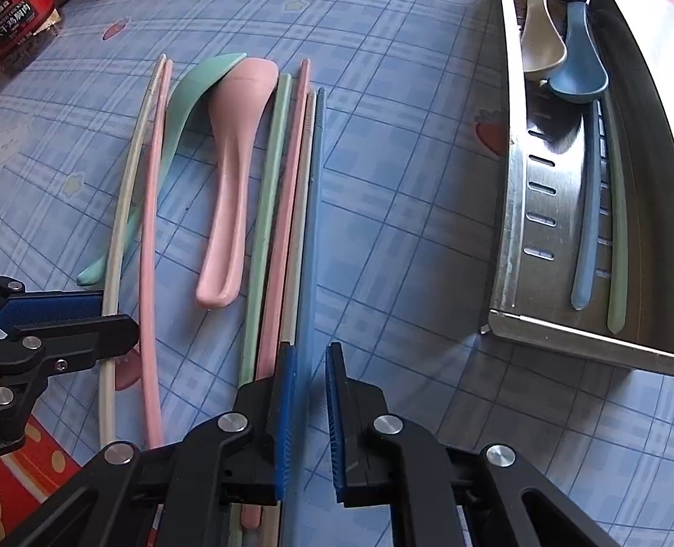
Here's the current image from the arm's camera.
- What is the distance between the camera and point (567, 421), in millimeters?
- 119 mm.
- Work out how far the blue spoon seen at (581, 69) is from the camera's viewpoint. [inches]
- 5.9 in.
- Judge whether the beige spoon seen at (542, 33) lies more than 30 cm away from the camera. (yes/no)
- No.
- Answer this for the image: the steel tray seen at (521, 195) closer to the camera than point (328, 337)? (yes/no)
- Yes.
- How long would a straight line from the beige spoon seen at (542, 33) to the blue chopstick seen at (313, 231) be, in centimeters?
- 18.4 cm.
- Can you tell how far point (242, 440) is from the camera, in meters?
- 0.076 m.
